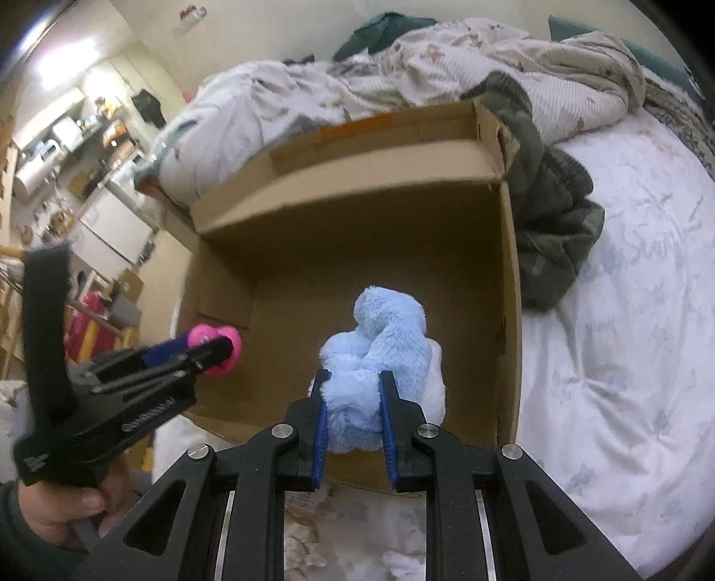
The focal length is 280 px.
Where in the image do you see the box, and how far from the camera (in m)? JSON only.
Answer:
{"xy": [357, 232], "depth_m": 0.225}

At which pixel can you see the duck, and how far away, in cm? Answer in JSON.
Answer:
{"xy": [233, 348], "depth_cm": 19.9}

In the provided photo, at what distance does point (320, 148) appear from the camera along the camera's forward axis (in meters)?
0.321

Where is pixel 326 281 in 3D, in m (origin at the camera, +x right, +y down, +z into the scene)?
(-0.031, -0.030, 0.291)

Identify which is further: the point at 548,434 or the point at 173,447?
the point at 173,447

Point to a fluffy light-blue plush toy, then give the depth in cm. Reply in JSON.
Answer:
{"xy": [380, 345], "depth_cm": 13.1}

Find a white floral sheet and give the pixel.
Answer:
(626, 357)

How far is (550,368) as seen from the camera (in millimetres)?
194

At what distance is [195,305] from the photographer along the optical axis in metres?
0.249

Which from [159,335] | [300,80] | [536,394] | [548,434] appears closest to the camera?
[548,434]

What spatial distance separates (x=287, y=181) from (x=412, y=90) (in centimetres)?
25.5

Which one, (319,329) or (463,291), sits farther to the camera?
(319,329)

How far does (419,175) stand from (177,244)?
223.3cm

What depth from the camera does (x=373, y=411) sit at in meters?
0.102

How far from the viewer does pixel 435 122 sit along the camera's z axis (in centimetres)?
25.6

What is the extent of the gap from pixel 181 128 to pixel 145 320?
1475mm

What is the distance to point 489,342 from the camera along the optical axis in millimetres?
210

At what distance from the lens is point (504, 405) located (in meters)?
0.137

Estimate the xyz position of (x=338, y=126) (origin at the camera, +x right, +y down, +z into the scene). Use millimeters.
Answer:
(-23, -235, 295)

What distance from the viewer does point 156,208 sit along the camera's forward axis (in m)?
0.664

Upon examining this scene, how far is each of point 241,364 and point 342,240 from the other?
189 millimetres
